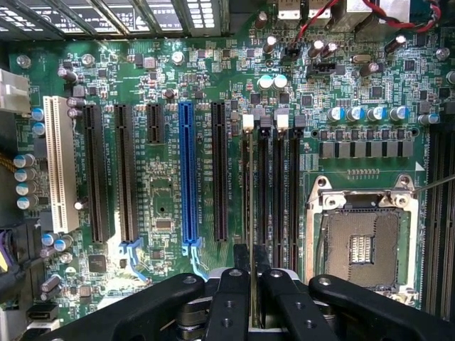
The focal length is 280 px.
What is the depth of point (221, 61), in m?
0.180
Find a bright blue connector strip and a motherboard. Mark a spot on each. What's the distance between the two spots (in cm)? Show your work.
Bright blue connector strip: at (185, 106), depth ≈ 17.4 cm
Motherboard: at (171, 152), depth ≈ 18.5 cm
Gap in the image plane ≈ 3.0 cm
Depth gap = 18.5 - 17.4 = 1.1 cm
Straight-line distance = √(gap in the image plane² + depth gap²) = √(3.0² + 1.1²) = 3.2 cm
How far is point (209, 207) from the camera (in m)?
0.189
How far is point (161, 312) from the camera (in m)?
0.088
